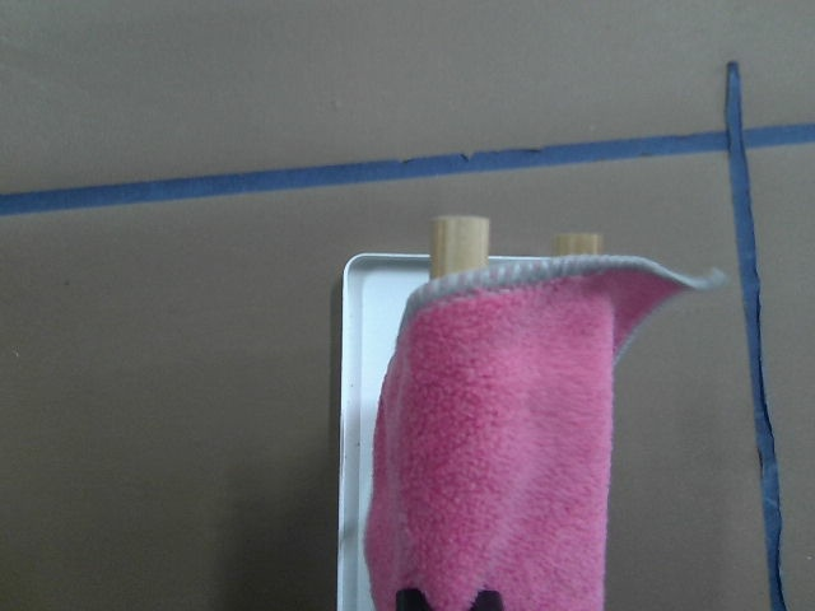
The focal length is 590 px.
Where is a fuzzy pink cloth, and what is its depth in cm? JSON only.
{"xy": [493, 435], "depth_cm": 14.9}
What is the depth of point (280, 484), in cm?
28.1
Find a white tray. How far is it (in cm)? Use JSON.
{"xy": [380, 280], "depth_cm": 28.4}
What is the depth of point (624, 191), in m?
0.292
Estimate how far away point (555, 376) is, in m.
0.159
